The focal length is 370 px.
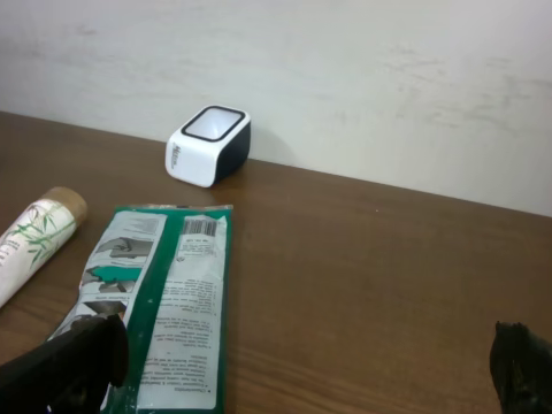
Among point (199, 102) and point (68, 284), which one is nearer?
point (68, 284)

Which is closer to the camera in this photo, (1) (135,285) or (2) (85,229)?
(1) (135,285)

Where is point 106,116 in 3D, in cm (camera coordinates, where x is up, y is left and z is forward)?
(17.0, 31.7, 71.8)

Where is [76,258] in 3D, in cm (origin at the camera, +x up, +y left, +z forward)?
(-5.3, 20.4, 39.5)

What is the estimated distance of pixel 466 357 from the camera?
0.309 metres

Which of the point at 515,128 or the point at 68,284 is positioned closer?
the point at 68,284

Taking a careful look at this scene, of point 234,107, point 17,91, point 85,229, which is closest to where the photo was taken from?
point 85,229

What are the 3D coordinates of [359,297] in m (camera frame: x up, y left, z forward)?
(-0.090, -0.084, 0.368)

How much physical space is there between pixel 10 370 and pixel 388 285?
0.361 m

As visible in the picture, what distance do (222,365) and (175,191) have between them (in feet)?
1.025

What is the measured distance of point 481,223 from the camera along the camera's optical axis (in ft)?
1.696

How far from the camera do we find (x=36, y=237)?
1.156ft

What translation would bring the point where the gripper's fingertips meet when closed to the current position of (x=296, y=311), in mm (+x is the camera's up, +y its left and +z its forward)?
(-62, -13, 251)

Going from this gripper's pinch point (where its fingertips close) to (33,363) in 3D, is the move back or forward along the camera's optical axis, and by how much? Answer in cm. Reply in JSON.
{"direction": "back", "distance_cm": 2.2}

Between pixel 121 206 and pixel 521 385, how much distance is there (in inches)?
19.13

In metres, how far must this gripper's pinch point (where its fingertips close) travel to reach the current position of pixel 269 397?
0.203

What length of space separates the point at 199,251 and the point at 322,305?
0.135 meters

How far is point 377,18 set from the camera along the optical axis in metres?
0.501

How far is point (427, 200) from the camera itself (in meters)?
0.568

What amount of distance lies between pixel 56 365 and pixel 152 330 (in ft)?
0.747

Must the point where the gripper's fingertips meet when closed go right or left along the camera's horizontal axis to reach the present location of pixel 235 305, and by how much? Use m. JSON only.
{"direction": "left", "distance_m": 0.043}

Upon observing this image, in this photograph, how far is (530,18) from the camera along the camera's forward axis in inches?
17.56

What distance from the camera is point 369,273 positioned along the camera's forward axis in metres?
0.403

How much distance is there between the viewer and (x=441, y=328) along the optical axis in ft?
1.105

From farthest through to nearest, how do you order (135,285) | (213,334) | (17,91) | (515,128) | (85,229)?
(17,91)
(515,128)
(85,229)
(135,285)
(213,334)

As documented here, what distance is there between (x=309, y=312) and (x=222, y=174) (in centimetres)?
27.7

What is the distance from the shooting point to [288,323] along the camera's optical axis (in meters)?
0.332
